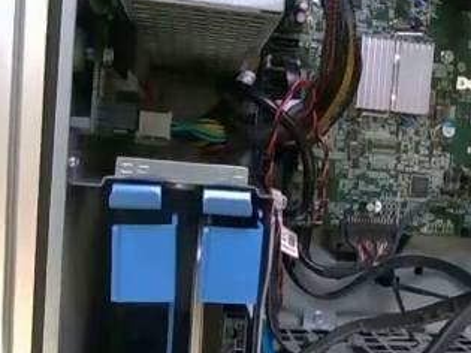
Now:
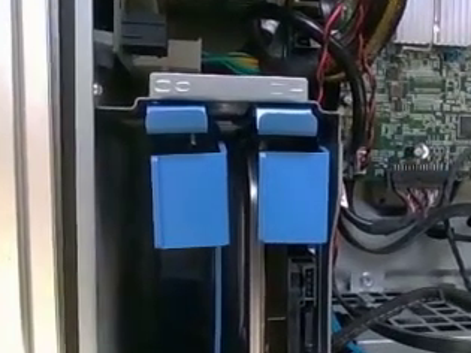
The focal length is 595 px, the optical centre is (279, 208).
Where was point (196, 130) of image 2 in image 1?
[151, 207]
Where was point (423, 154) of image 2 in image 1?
[376, 209]
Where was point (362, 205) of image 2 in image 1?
[319, 250]
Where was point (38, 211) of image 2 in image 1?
[24, 236]
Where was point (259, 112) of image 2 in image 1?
[206, 194]
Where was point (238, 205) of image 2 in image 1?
[187, 263]
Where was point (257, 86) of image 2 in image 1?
[206, 171]
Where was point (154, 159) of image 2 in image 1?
[115, 228]
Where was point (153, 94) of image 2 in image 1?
[118, 174]
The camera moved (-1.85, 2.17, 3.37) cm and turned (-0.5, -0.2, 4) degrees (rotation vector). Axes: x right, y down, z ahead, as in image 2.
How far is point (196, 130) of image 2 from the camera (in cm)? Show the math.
In image 1: (151, 207)
Lens distortion: small
Corrected for the turn = (151, 207) rotated by (0.5, 0.2, -4) degrees = (153, 211)
Disparity in y = 211 - 130 = 81 px
Pixels from centre = 211 - 208 = 3 px
Depth = (focal length × move down - pixels from centre × move ahead) / disparity = (595 × 2.17 - 3 × 3.37) / 81 = (1291.15 - 10.11) / 81 = 1281.04 / 81 = 15.8 cm
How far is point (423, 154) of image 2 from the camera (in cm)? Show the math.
In image 1: (376, 209)
Lens distortion: small
Corrected for the turn = (376, 209) rotated by (0.5, 0.2, -4) degrees = (378, 197)
Disparity in x = 378 - 423 = -45 px
Pixels from centre = 378 - 279 = 99 px
Depth = (focal length × move right - pixels from centre × move ahead) / disparity = (595 × (-1.85) - 99 × 3.37) / (-45) = (-1100.75 - 333.63) / (-45) = -1434.38 / (-45) = 31.9 cm
